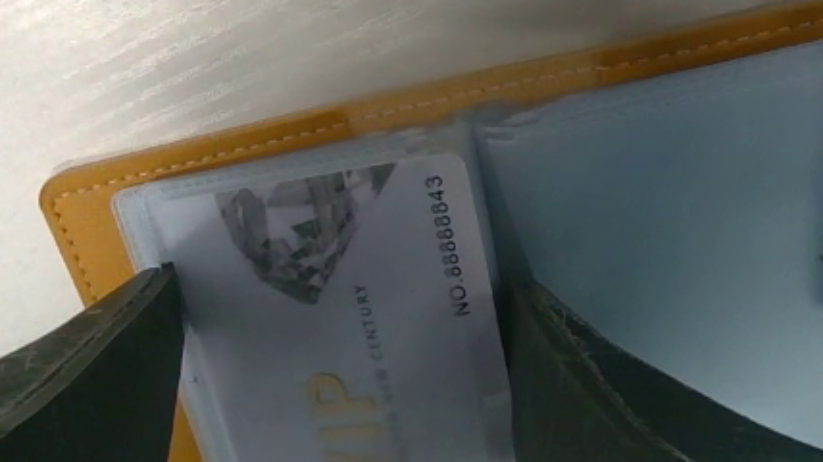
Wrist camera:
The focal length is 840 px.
Sorting the image centre and the card holder at <77, 195> by x ascending, which comes first, the centre or the object? the object
Which edge of the photo, right or left, is the card holder at <77, 195> nearer to? left
